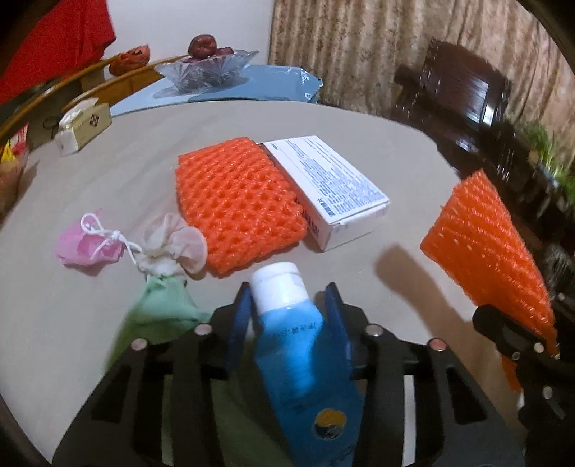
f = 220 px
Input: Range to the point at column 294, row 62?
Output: Around 67.6 inches.
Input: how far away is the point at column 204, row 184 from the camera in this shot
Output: Around 5.3 inches.
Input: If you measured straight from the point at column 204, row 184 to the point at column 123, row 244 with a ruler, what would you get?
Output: Around 2.9 inches.
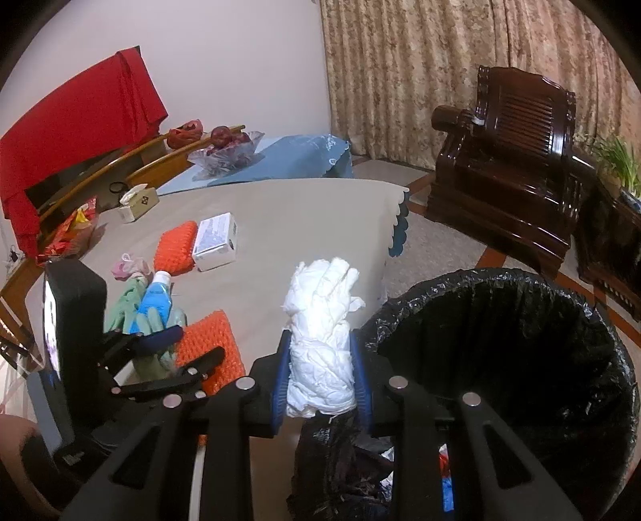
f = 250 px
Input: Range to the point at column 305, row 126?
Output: Around 82.7 inches.
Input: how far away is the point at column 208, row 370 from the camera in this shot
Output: Around 6.5 inches.
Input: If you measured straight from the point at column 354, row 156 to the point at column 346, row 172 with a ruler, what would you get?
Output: Around 56.7 inches.
